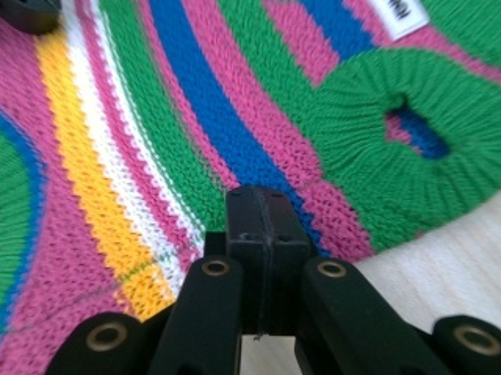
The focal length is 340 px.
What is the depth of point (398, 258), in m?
0.11
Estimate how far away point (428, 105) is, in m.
0.12
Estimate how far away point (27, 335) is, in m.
0.12
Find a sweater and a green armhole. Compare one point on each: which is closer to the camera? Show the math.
Sweater: pixel (122, 117), depth ≈ 14.0 cm
Green armhole: pixel (418, 130), depth ≈ 11.9 cm
Comparison: 11.9 < 14.0
Answer: green armhole
